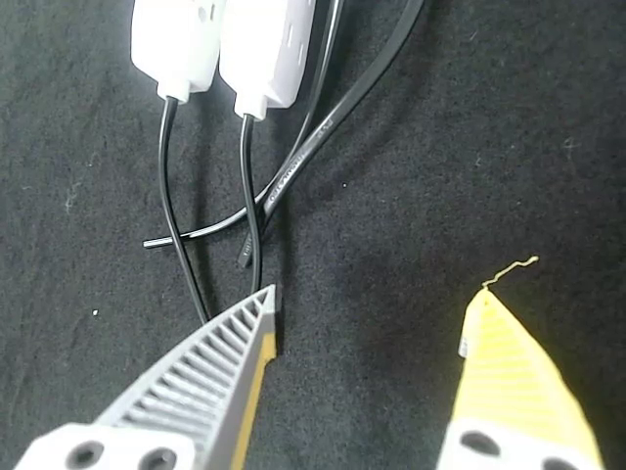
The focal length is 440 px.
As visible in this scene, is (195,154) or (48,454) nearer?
(48,454)

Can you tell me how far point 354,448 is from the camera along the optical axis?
144 millimetres

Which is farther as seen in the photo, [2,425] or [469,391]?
[2,425]

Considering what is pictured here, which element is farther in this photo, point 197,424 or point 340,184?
point 340,184

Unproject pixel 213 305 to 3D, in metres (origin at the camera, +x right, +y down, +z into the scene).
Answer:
(-0.038, 0.027, 0.173)

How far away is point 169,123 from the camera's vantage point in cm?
17.8

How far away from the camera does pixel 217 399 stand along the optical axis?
8.8 cm

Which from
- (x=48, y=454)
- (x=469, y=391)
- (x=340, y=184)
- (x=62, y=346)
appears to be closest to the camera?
(x=48, y=454)

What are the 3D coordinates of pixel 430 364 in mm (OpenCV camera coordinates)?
(38, 40, 139)

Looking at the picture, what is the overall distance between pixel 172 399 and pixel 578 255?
4.56 inches

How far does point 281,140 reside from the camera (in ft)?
0.56

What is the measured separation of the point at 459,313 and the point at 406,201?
0.132ft

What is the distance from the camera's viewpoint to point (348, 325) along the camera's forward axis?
151 millimetres

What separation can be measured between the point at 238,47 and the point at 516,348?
0.12 meters

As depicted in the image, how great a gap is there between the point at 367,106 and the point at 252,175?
0.05 meters

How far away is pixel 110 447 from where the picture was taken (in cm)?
7.3

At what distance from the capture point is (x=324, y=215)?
16.0 centimetres

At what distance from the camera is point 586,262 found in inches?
5.03

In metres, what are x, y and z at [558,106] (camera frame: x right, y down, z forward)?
(0.076, -0.040, 0.137)

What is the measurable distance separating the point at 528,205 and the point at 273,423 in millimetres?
112

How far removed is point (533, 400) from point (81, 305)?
0.18 meters

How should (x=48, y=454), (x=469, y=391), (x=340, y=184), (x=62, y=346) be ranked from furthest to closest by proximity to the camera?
1. (x=62, y=346)
2. (x=340, y=184)
3. (x=469, y=391)
4. (x=48, y=454)

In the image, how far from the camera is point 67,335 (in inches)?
7.83
